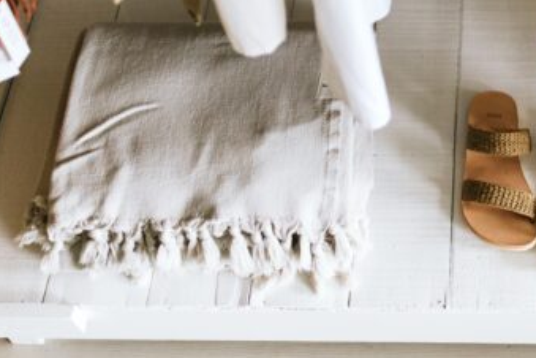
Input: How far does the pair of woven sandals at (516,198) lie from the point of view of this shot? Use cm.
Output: roughly 202.8 cm
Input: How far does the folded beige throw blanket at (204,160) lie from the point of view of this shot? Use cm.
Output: roughly 204.1 cm
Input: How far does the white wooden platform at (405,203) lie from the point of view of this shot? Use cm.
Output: roughly 209.1 cm
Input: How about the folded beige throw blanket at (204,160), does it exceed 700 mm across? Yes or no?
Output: no
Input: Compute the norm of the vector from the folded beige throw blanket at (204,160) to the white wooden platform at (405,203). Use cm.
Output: roughly 27.3 cm
